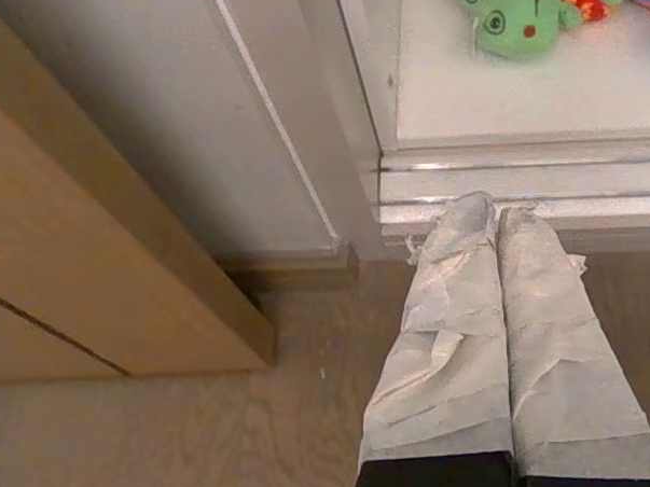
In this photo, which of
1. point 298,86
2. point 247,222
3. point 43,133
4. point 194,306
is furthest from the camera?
point 247,222

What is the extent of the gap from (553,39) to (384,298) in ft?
1.122

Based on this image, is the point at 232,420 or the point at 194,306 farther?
the point at 232,420

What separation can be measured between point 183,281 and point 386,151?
319mm

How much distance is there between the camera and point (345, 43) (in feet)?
2.017

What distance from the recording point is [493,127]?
2.487 feet

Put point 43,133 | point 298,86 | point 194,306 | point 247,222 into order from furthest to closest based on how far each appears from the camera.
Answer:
point 247,222 > point 194,306 > point 298,86 > point 43,133

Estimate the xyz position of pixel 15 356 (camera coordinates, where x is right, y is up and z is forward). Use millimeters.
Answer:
(-299, -111, 731)

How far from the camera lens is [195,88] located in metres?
0.521

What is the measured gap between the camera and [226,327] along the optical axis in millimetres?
645

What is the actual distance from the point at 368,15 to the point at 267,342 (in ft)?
1.134

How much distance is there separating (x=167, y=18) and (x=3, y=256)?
20.1cm

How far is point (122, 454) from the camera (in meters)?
0.779

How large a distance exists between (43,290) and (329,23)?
30.1 cm

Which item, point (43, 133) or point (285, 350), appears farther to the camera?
point (285, 350)

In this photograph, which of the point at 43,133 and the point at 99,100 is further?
the point at 99,100

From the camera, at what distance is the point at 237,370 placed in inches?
30.23

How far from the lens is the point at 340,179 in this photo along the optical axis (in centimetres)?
65.0

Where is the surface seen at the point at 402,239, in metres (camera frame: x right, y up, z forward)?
(0.086, 0.004, 0.757)

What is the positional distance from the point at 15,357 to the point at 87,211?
1.135 ft

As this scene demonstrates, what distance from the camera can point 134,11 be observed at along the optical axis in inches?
17.92

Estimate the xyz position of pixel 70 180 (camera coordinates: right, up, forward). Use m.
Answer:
(-0.141, 0.036, 0.418)

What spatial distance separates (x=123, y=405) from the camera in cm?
80.4
